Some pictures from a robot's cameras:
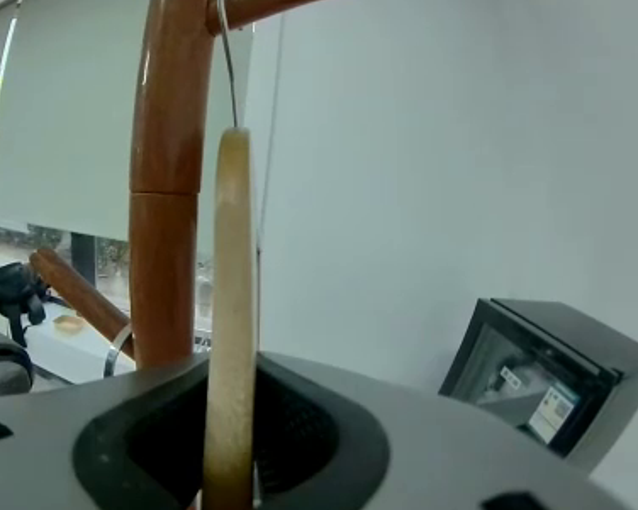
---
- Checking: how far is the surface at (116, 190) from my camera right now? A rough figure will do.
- 94 cm
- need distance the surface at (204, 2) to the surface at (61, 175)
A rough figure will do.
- 154 cm
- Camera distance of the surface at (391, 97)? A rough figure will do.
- 81 cm
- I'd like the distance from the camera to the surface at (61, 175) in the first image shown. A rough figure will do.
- 86 cm
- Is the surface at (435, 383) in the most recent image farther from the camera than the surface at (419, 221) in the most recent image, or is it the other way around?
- the surface at (435, 383) in the most recent image
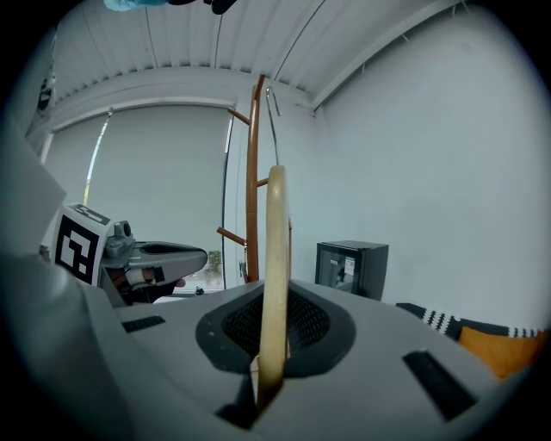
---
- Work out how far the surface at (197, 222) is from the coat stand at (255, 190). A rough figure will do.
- 111 cm
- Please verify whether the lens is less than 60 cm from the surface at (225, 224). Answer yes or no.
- no
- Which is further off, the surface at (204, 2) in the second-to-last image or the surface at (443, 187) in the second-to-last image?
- the surface at (443, 187) in the second-to-last image
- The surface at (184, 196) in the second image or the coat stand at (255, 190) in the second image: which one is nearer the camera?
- the coat stand at (255, 190) in the second image
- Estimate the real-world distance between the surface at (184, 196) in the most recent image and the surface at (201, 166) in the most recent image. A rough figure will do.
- 36 cm
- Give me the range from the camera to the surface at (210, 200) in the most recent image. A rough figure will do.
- 124 cm
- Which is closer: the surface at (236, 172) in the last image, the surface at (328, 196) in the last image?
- the surface at (236, 172) in the last image
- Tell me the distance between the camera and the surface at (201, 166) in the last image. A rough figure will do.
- 121 cm
